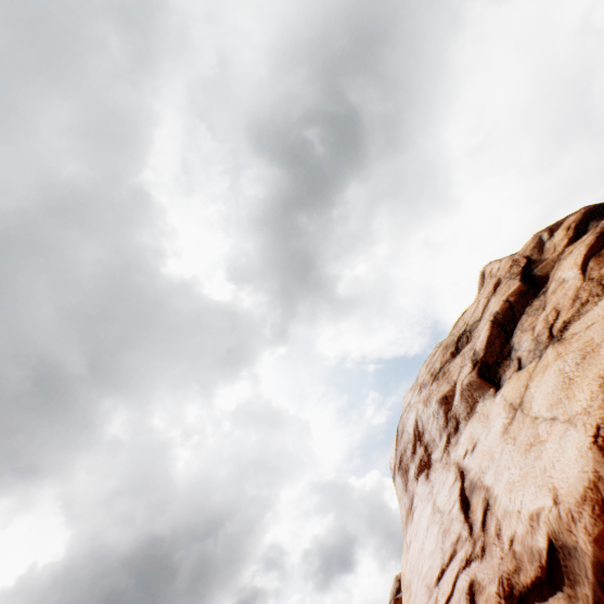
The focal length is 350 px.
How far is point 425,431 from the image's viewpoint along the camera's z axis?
37.8 feet

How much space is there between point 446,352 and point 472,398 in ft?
15.2

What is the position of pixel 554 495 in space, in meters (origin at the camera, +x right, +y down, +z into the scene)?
(3.48, 2.64, 4.44)

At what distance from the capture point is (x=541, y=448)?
532 cm

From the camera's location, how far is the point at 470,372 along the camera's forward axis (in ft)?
32.6

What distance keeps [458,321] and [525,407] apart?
11529 mm

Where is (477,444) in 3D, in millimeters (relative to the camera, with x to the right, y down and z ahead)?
(4316, 3462, 8029)

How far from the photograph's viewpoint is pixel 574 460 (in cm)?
435

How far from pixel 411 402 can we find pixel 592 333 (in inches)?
364

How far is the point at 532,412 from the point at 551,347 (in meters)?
1.53

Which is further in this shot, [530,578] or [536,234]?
[536,234]

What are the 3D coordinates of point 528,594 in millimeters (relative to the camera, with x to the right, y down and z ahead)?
(3230, 4138, 4546)

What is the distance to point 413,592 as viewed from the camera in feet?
25.5

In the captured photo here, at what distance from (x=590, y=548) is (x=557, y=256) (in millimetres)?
7727

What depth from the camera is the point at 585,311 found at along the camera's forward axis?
6383 millimetres

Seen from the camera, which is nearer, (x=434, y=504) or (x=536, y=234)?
(x=434, y=504)

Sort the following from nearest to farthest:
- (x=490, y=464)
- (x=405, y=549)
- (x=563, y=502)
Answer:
(x=563, y=502), (x=490, y=464), (x=405, y=549)

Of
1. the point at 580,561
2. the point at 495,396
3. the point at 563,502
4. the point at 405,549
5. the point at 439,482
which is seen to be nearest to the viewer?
the point at 580,561

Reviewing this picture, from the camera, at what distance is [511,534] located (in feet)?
17.3

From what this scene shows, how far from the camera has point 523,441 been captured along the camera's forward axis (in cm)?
596

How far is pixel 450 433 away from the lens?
9864 mm

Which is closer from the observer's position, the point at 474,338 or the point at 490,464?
the point at 490,464

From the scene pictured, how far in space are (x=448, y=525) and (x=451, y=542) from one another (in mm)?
453
